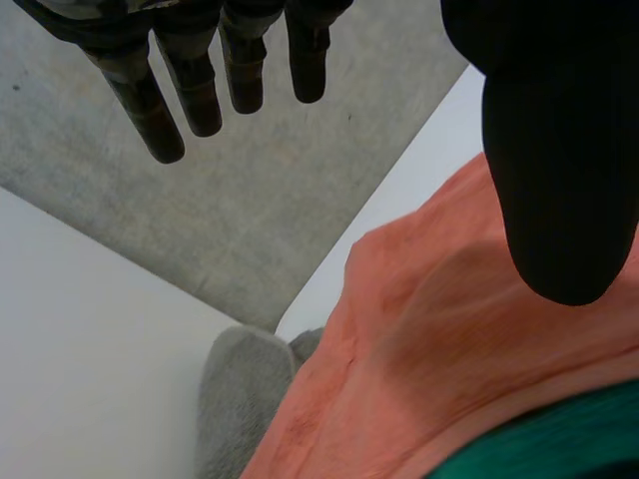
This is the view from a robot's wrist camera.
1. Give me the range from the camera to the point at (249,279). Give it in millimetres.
619
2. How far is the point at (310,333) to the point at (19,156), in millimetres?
451
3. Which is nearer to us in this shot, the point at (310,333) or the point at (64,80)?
point at (310,333)
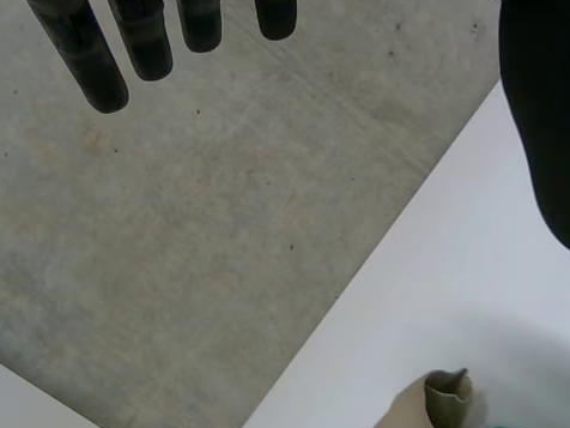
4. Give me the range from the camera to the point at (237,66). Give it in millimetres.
647
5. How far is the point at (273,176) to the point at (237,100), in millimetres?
117
